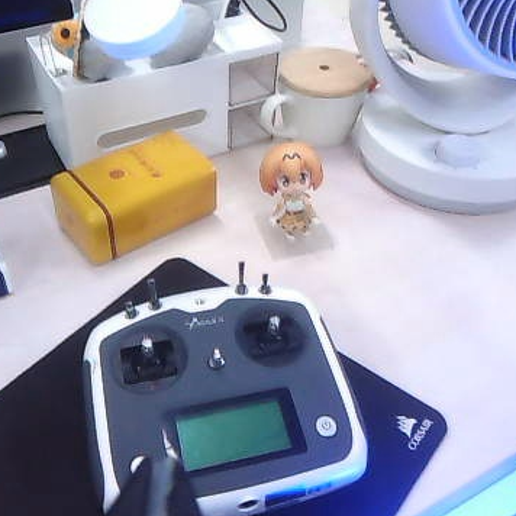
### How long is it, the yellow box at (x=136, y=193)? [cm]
15.3 centimetres

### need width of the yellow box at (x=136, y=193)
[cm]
9.1 centimetres

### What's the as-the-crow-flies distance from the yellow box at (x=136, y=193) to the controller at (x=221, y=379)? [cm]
20.8 centimetres

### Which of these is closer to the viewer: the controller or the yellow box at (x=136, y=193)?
the controller

